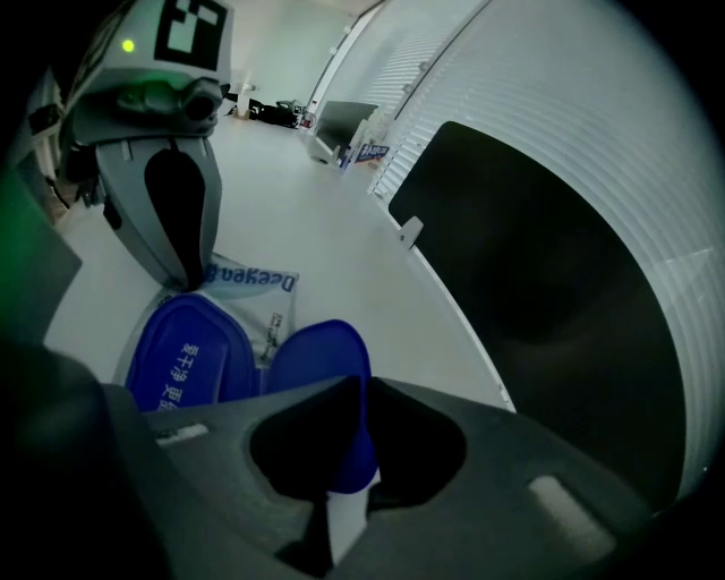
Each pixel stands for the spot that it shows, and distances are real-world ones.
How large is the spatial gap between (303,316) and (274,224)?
0.434 feet

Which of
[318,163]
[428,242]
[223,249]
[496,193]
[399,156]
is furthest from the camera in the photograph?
[318,163]

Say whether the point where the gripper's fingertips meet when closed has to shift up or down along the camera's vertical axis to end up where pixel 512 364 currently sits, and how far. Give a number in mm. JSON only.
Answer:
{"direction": "down", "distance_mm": 55}

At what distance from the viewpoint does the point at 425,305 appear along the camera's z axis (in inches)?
9.45

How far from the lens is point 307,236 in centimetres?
20.9

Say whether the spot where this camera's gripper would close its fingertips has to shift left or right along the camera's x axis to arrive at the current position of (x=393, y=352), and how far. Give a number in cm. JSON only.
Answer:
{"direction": "right", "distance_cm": 3.7}

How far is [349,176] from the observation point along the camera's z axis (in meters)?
0.362

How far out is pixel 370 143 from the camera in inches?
11.80

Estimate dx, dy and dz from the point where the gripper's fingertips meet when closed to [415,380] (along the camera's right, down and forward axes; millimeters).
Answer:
(58, 37, 48)

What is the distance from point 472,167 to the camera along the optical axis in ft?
0.705

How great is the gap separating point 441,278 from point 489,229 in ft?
0.369

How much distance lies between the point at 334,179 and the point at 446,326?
0.445 meters

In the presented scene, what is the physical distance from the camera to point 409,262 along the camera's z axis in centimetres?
29.7

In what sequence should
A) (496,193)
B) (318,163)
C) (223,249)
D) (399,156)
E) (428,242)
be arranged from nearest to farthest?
(223,249) < (496,193) < (428,242) < (399,156) < (318,163)

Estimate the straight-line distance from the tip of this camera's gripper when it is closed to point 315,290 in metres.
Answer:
0.086

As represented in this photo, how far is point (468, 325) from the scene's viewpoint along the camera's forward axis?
254 millimetres

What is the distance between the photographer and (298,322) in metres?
0.133

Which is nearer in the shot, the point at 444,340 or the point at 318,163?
the point at 444,340

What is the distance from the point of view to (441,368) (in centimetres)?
17.9

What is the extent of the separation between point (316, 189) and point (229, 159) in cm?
22.0

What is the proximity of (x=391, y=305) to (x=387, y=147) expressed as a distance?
1.151ft

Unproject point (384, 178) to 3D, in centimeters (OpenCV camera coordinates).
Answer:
(5.8, -30.4, 41.6)

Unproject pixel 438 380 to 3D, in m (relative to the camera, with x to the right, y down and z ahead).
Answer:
(0.084, 0.100, 0.168)

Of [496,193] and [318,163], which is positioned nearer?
[496,193]

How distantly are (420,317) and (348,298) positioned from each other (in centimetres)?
10.4

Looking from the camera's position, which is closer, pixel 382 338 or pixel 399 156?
pixel 382 338

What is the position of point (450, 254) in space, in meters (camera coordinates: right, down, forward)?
(0.148, -0.060, 0.269)
